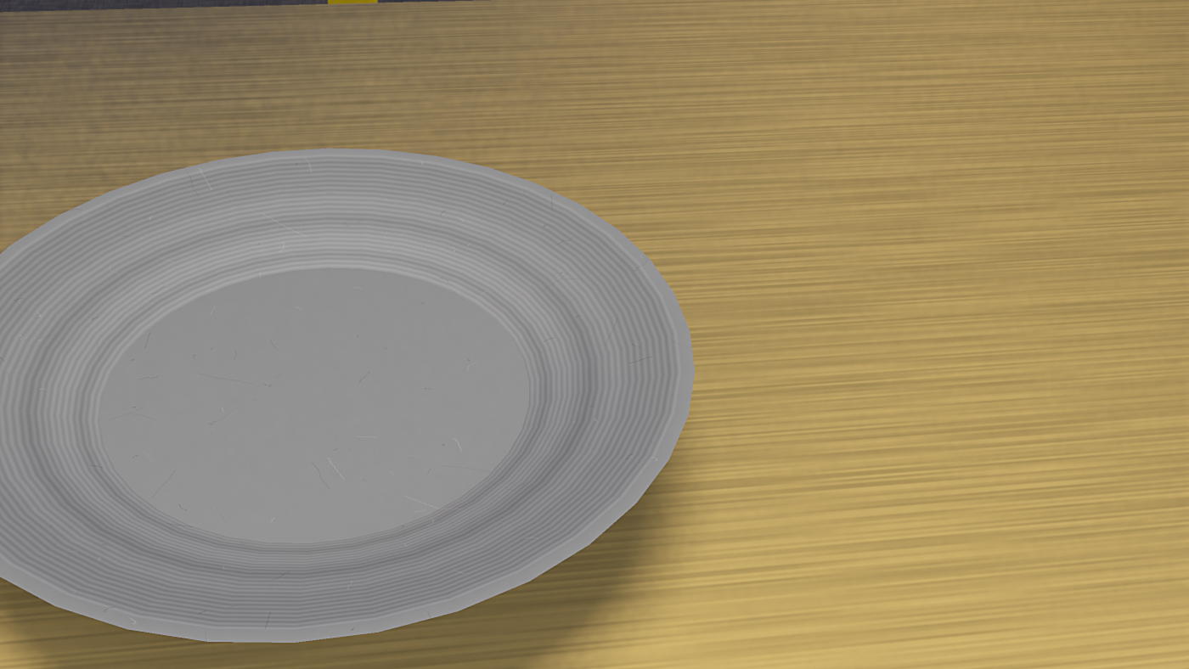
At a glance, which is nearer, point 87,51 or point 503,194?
point 503,194

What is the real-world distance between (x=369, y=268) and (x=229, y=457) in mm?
79

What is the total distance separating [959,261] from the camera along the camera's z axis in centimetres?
40.7

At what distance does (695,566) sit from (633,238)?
12.8 centimetres

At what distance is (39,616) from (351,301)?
4.62 inches

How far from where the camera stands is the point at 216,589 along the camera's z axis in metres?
0.280

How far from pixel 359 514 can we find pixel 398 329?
0.067m

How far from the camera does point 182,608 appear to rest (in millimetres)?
272

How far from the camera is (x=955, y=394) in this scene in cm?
35.9

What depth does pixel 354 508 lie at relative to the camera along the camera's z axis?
312 millimetres

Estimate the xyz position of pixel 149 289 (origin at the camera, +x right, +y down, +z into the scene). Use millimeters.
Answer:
(-116, -12, 366)

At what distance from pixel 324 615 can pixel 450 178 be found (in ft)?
0.529

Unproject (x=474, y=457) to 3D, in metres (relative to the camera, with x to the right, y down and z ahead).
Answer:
(-0.028, 0.029, 0.327)

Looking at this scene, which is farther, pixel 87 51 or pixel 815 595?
pixel 87 51

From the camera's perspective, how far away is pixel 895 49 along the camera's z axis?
513 mm

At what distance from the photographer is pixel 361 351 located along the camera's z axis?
0.356m

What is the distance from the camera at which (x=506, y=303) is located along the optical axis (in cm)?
37.1

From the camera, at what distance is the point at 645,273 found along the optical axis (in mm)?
363

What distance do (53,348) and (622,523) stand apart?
145 mm

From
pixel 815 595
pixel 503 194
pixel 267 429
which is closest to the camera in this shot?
pixel 815 595

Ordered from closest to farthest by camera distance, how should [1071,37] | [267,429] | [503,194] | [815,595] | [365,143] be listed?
[815,595], [267,429], [503,194], [365,143], [1071,37]

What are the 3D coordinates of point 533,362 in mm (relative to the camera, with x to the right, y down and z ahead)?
(-15, 7, 354)
